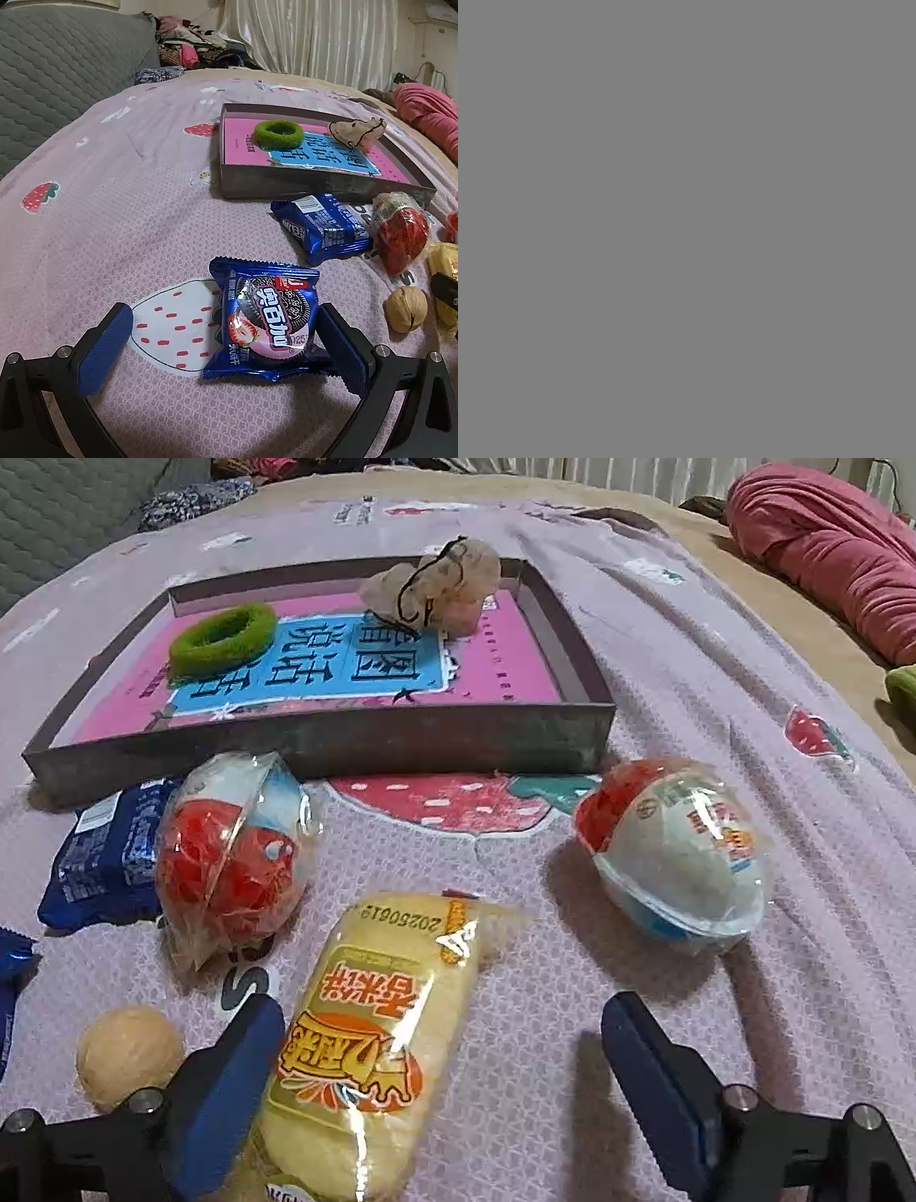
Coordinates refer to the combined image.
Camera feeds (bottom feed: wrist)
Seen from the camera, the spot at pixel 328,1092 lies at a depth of 9 cm.
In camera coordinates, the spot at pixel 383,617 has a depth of 29 cm.
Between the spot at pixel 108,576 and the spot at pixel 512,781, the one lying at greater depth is the spot at pixel 108,576.
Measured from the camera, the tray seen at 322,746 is 20 cm away.
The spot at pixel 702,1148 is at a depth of 6 cm.
